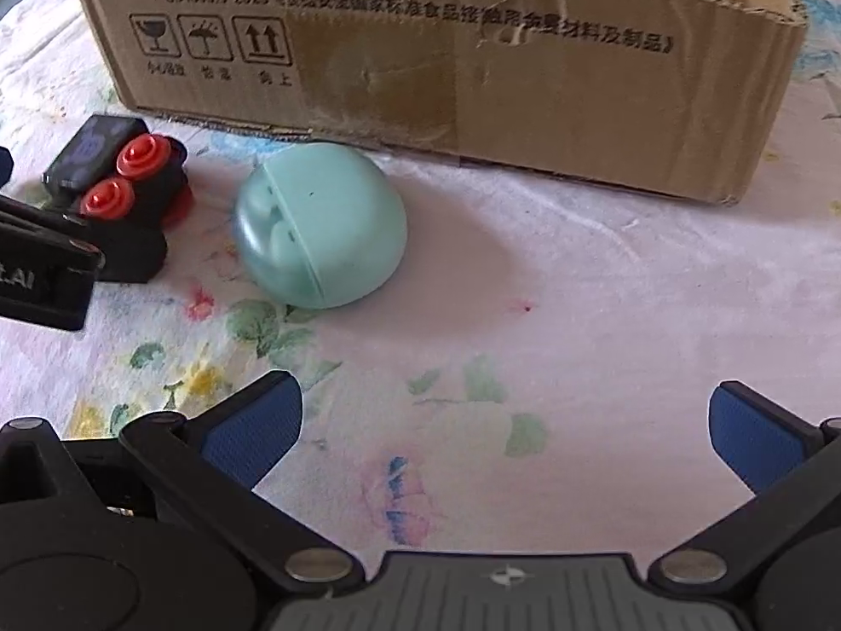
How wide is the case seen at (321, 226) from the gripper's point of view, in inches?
roughly 2 in
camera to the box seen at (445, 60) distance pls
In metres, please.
The depth is 0.18 m.
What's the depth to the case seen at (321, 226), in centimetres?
The case seen at (321, 226) sits about 17 cm away.
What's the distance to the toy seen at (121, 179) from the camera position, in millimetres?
Somewhere near 174 mm.
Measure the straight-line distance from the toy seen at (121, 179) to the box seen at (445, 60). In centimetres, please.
Roughly 11 cm.
